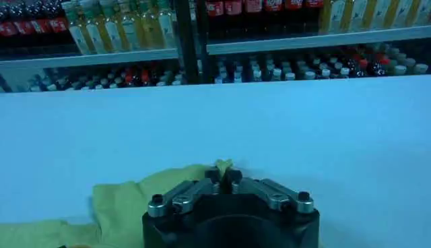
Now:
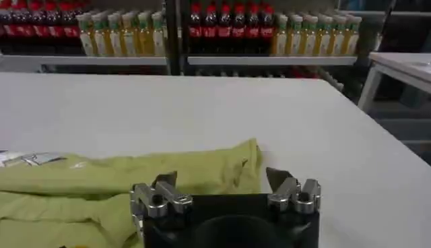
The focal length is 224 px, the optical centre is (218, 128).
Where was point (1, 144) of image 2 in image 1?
out of view
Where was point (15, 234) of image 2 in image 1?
out of view
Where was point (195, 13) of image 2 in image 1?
out of view
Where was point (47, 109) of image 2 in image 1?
out of view
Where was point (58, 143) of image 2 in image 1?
out of view
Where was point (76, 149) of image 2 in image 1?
out of view
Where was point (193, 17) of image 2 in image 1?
out of view
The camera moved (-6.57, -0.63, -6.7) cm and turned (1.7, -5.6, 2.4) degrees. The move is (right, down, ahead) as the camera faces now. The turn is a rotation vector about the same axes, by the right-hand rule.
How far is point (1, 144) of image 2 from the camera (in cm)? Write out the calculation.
Match in image 1: out of view, so can't triangulate
Estimated depth ≈ 36.7 cm
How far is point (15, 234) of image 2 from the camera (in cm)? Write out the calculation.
Match in image 1: out of view, so can't triangulate
Estimated depth ≈ 22.9 cm
